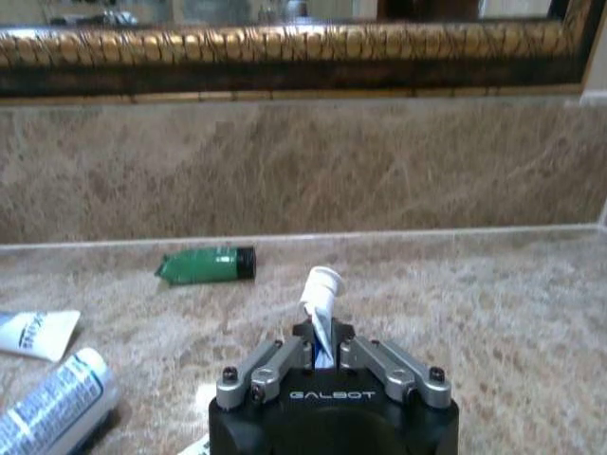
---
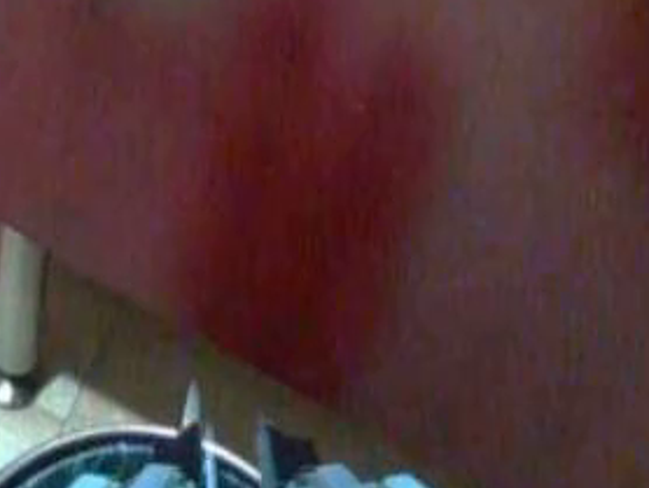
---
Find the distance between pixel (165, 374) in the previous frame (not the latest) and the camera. From the lens, pixel (165, 374) in the previous frame (not the latest) is about 24.1cm away.
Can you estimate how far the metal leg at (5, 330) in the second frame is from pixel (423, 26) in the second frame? The actual distance between pixel (423, 26) in the second frame and the metal leg at (5, 330) in the second frame is close to 45.8cm.
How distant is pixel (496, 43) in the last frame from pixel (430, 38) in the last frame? Going straight from pixel (430, 38) in the last frame to pixel (496, 43) in the last frame covers 3.7cm.
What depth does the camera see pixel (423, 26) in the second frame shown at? The camera depth at pixel (423, 26) in the second frame shown is 46.3cm.
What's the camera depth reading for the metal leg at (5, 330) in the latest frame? The camera is separated from the metal leg at (5, 330) in the latest frame by 69.3cm.
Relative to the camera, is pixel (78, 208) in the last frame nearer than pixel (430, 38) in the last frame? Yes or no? No.
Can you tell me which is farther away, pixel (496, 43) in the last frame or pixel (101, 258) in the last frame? Of pixel (496, 43) in the last frame and pixel (101, 258) in the last frame, the one farther from the camera is pixel (101, 258) in the last frame.
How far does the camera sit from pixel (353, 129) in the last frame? The z-distance from the camera to pixel (353, 129) in the last frame is 49.7cm.
